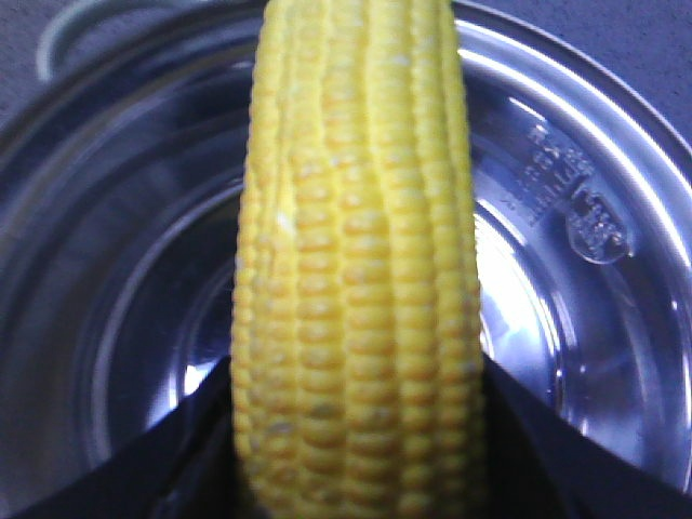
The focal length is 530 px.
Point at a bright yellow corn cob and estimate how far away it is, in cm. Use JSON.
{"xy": [357, 362], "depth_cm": 8.1}
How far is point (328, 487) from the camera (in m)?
0.08
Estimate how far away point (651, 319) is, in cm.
17.8
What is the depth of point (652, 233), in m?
0.18
